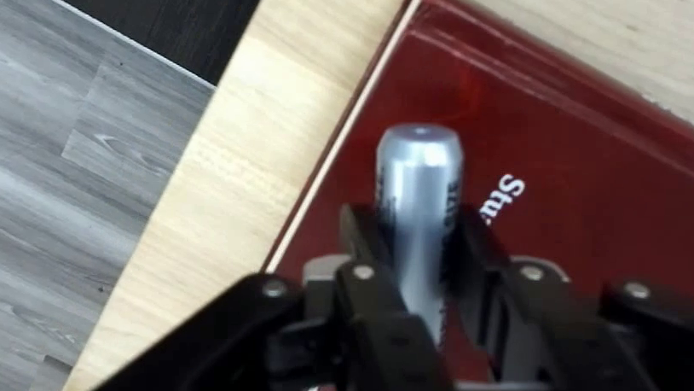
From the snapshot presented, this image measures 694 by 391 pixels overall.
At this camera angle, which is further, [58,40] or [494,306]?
[58,40]

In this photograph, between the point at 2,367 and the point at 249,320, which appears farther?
the point at 2,367

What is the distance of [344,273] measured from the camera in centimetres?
12.8

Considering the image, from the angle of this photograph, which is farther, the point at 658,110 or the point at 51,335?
the point at 51,335

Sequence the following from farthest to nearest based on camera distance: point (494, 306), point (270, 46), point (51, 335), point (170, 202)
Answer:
point (51, 335), point (170, 202), point (270, 46), point (494, 306)

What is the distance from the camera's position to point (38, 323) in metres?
1.331

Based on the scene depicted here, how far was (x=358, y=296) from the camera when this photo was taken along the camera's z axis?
120mm

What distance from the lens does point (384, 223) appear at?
0.166 metres

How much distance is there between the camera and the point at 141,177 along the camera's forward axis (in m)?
1.196

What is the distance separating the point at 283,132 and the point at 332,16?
0.151 ft

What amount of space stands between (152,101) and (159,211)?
3.134ft

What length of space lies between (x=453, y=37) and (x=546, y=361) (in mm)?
106

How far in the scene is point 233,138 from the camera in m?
0.234

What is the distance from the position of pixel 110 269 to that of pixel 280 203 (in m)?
1.144

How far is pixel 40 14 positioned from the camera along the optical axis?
107.2 cm

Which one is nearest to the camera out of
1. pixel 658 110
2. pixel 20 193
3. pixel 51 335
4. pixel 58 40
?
pixel 658 110

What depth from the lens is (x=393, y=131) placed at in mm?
163

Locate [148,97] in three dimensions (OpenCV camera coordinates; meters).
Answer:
(-0.369, -0.182, 1.136)

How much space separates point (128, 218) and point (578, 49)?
3.748 feet

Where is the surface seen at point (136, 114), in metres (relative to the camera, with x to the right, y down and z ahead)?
(-0.395, -0.152, 1.147)

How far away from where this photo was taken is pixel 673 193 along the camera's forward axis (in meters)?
0.199

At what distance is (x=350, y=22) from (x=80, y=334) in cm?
132.1

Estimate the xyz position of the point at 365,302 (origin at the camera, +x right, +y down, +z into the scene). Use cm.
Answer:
(0.3, 2.0, 11.8)
